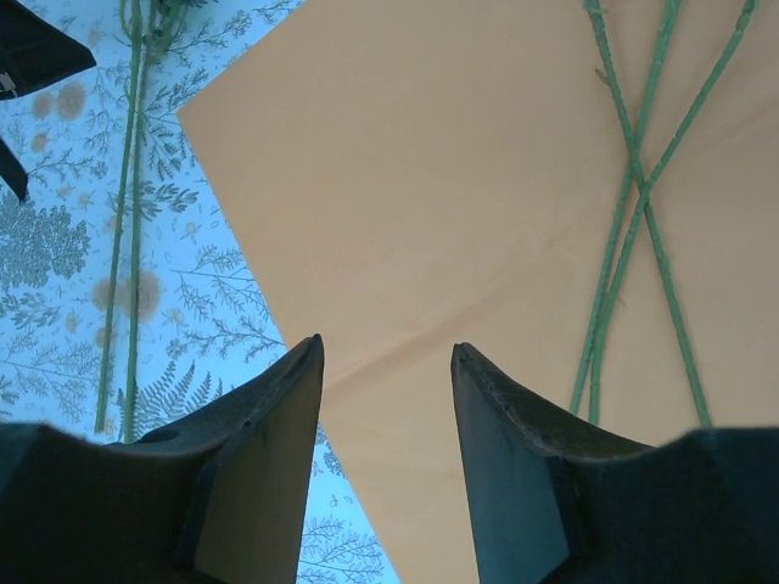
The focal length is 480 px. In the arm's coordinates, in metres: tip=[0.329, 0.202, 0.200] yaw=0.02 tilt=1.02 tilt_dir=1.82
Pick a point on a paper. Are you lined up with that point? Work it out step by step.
Paper: at (449, 158)
Where the gripper would land if lowered straight down: (485, 347)
Error right in the picture ≈ -0.022 m
Error up in the picture ≈ 0.132 m
Picture right, in the arm's axes = (cos(yaw), sin(yaw)) = (cos(0.02), sin(0.02)) = (1.000, 0.020)
Picture up, in the arm's axes = (-sin(yaw), cos(yaw)) = (-0.020, 1.000)
Move = error right × picture right + error up × picture up = -0.022 × (1.000, 0.020) + 0.132 × (-0.020, 1.000) = (-0.025, 0.132) m
Target = tip + move = (0.329, 0.202) + (-0.025, 0.132) = (0.304, 0.334) m
Distance to move = √((-0.025)² + 0.132²) = 0.134 m
Lined up (within 0.02 m)? 0.134 ≥ 0.02, so no
